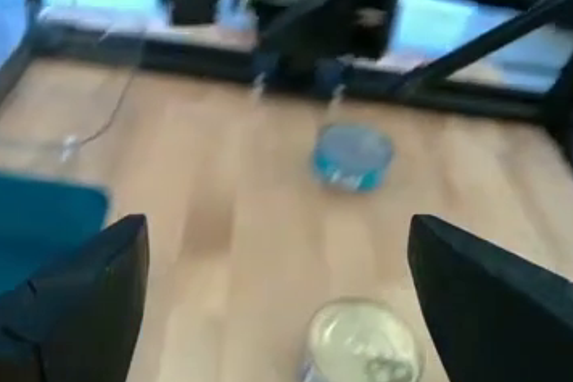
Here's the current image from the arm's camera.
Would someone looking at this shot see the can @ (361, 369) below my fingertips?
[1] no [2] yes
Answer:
[2] yes
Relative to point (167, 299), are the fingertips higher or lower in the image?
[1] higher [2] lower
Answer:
[1] higher
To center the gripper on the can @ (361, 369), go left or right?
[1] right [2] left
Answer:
[1] right
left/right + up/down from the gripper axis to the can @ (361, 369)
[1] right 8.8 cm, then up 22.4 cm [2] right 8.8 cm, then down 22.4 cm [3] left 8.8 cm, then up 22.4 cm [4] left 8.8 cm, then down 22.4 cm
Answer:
[2] right 8.8 cm, then down 22.4 cm
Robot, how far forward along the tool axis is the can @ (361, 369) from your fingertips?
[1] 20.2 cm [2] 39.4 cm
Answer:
[1] 20.2 cm
